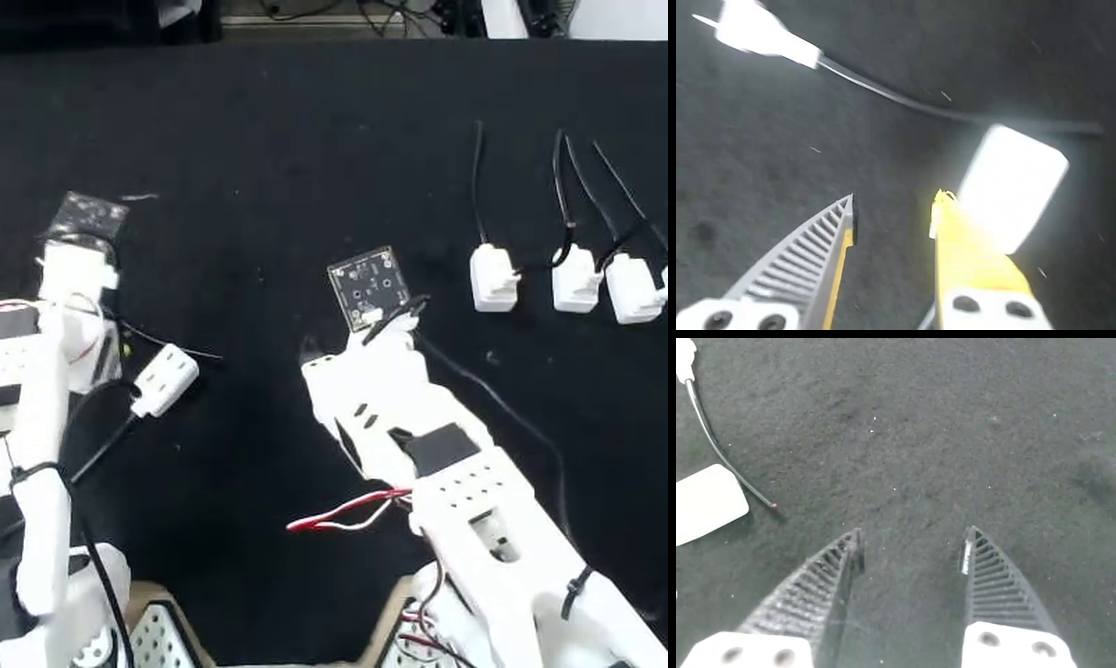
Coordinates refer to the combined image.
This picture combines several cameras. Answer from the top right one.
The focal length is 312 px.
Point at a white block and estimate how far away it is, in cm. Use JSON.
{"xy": [1013, 186], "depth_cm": 14.5}
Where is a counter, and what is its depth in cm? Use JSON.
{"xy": [780, 137], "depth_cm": 15.7}
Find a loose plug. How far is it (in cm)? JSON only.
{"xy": [759, 31], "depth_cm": 14.6}
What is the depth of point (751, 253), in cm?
16.9
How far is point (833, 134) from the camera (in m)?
0.15
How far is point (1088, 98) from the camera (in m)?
0.14
